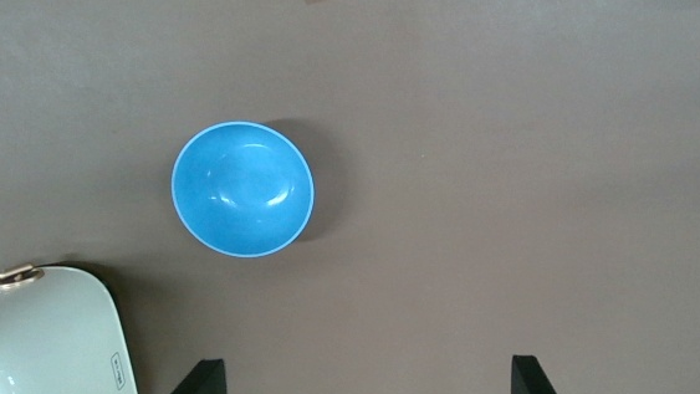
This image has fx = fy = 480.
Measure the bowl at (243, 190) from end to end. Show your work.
True size ~ 13.6 cm
Edge pixels: (170, 189), (315, 189)
Size in pixels = 315 - 170 = 145 px
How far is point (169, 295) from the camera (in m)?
0.54
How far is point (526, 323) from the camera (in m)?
0.57
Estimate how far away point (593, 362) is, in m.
0.59
